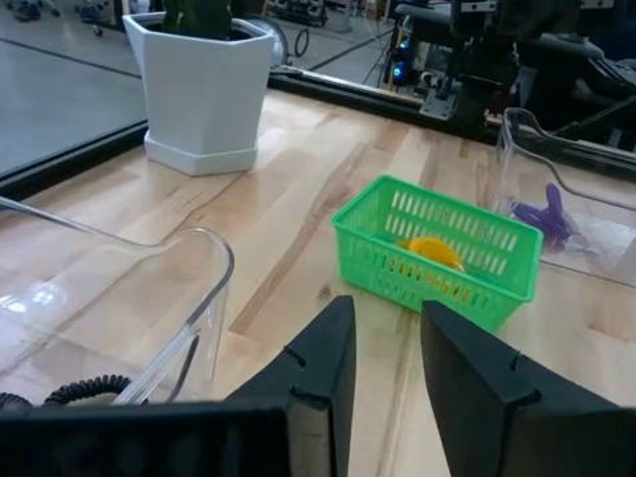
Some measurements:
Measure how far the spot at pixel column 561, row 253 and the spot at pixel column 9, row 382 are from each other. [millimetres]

Close to 445 millimetres.

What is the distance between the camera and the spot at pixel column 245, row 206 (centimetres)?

It's roughly 42.9 centimetres from the lens.

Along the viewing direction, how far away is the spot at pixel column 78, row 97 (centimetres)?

277.8 centimetres or so.

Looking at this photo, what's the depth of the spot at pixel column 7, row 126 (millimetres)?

It's about 2346 millimetres away.

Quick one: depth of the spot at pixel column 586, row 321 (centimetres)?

The spot at pixel column 586, row 321 sits about 32.8 centimetres away.

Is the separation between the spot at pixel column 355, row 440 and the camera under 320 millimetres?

yes

